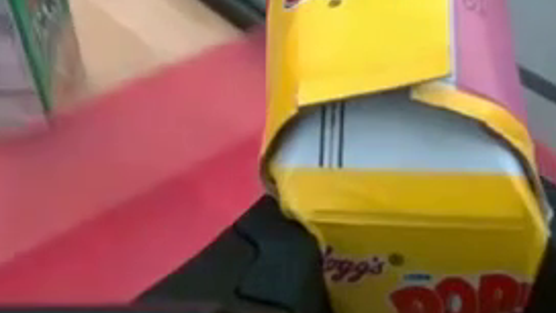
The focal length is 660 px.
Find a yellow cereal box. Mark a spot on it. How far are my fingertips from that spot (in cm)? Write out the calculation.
Where the fingertips would meet: pixel (400, 171), depth ≈ 10.9 cm
Yellow cereal box: pixel (397, 138), depth ≈ 8.0 cm
Forward = object depth - fingertip depth = 8.0 - 10.9 = -2.9 cm
Right of the fingertips ≈ -0.3 cm
Down from the fingertips ≈ -0.9 cm
Distance = √(forward² + right² + down²) = √((-2.9)² + (-0.3)² + (-0.9)²) = 3.1 cm
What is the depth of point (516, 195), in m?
0.075
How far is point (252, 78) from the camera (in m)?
0.381
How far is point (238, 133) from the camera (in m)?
0.392
